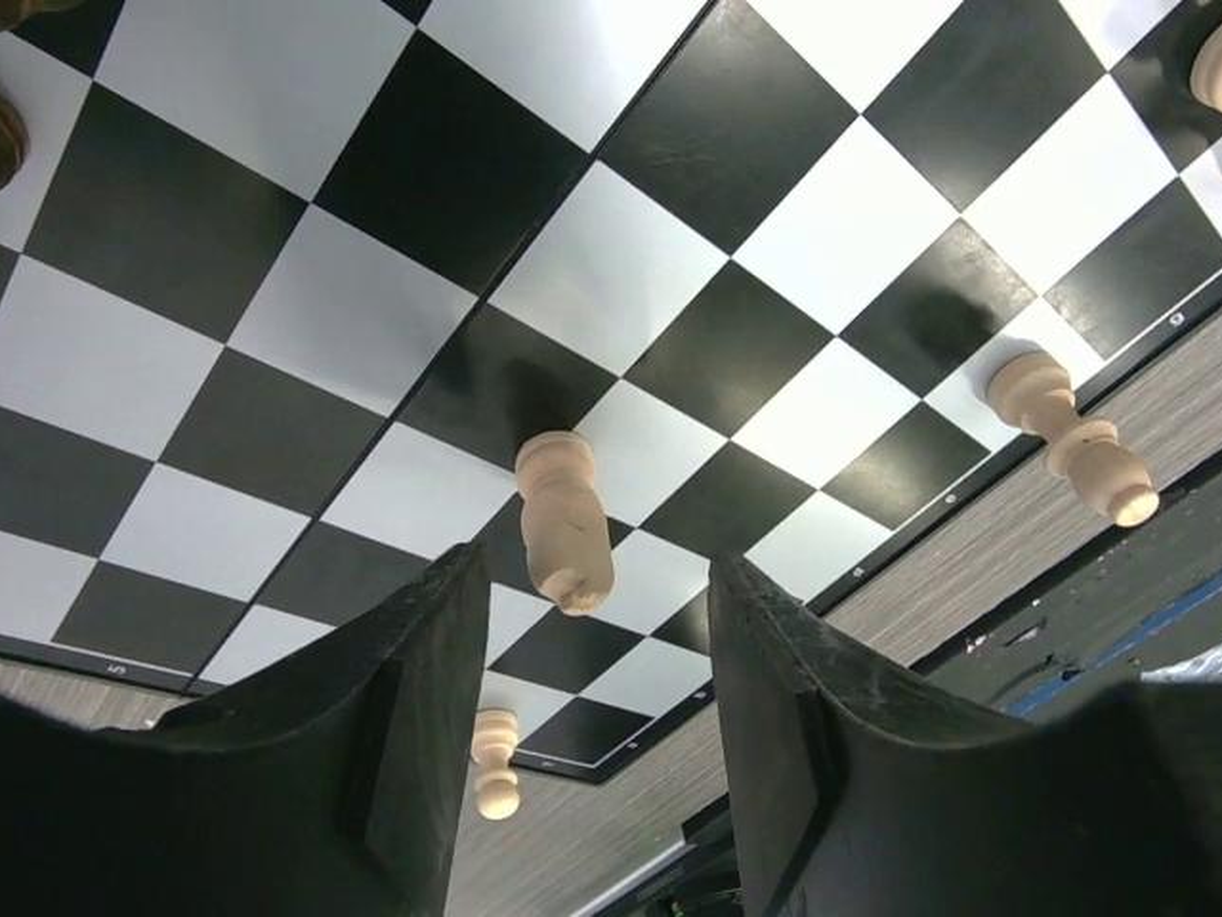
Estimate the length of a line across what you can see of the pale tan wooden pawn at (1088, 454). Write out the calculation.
Real span ≈ 4.3 cm
Opposite edges: (1005, 365), (1147, 517)
Span in pixels = √((1147 − 1005)² + (517 − 365)²) = 208 px
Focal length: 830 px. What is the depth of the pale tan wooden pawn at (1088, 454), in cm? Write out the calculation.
Distance from the camera = focal length × real span / span in pixels = 830 × 4.3 / 208 = 17.2 cm
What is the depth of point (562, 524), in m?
0.15
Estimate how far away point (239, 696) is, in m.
0.08
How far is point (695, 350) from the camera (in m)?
0.16
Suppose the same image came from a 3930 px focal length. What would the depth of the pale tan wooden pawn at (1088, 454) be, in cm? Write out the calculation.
Distance from the camera = focal length × real span / span in pixels = 3930 × 4.3 / 208 = 81.2 cm
